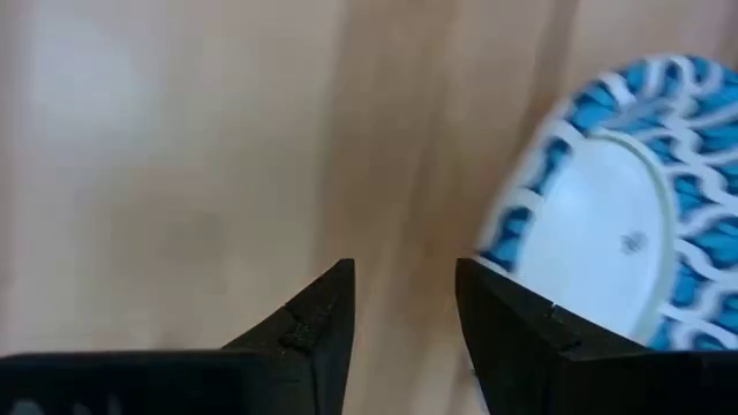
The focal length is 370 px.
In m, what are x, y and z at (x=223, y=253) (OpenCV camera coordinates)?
(-0.060, 0.017, 0.151)

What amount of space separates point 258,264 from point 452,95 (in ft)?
0.385

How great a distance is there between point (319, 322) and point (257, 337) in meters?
0.011

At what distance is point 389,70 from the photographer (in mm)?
161

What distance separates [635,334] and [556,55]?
0.158m

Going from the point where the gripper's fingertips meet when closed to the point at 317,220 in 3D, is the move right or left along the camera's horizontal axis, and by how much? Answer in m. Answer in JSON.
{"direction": "left", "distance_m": 0.034}

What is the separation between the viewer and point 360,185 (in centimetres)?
16.9

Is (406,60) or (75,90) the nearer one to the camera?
(75,90)

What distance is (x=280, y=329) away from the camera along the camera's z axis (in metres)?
0.065

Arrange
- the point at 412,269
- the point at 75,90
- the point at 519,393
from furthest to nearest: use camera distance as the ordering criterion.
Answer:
1. the point at 412,269
2. the point at 75,90
3. the point at 519,393

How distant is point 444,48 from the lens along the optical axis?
16.9 cm

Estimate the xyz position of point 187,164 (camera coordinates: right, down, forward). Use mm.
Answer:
(-69, -18, 138)

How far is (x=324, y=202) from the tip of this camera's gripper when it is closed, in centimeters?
6.6

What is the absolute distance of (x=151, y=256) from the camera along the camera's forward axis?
140 millimetres

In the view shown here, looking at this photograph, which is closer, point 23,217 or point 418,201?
point 23,217

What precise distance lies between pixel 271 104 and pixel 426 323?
137mm

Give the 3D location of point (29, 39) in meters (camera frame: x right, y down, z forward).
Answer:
(-0.104, -0.052, 0.113)

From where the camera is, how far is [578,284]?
0.641 feet

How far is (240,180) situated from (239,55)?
46 millimetres

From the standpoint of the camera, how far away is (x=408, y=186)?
179 mm

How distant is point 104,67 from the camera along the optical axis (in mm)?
122

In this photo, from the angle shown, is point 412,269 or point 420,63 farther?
point 412,269

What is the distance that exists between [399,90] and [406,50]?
17 millimetres

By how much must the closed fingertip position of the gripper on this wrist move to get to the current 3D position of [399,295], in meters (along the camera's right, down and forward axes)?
(0.004, 0.024, 0.082)

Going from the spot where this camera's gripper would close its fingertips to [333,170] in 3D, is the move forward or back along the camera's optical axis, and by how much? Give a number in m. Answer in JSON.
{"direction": "forward", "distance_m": 0.052}

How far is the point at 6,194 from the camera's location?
0.119 metres

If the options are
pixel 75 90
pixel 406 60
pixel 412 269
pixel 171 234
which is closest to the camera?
pixel 75 90
